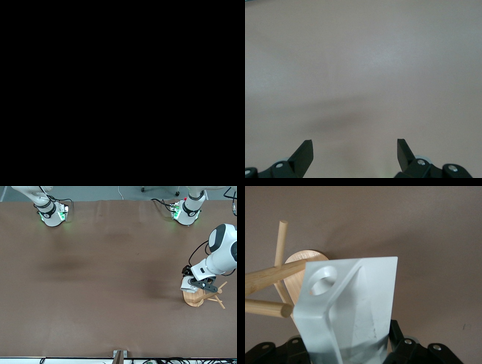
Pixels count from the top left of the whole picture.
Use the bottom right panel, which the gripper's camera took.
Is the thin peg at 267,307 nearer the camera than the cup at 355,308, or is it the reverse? The thin peg sits closer.
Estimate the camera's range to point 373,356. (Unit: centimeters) Somewhere near 13.8 centimeters.
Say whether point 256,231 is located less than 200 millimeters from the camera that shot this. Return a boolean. False
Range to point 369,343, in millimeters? It's 133 millimeters away.
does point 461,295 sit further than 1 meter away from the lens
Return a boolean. False
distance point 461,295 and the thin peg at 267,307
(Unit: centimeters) Roughly 47.0 centimeters.
